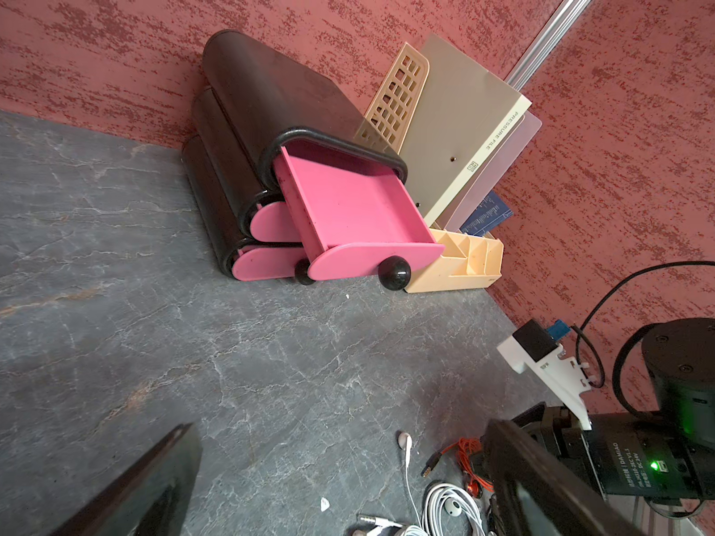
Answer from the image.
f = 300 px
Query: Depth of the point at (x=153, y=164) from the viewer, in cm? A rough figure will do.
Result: approx. 39 cm
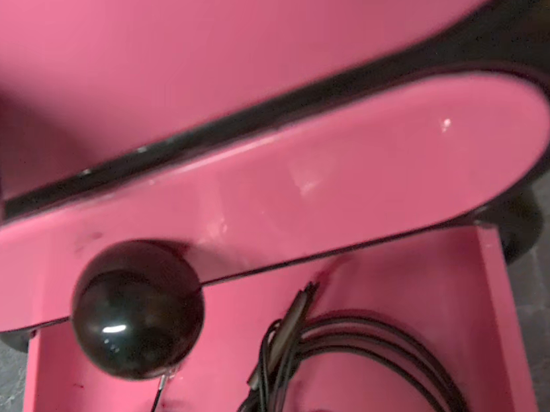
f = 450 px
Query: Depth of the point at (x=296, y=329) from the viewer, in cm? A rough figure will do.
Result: approx. 16 cm
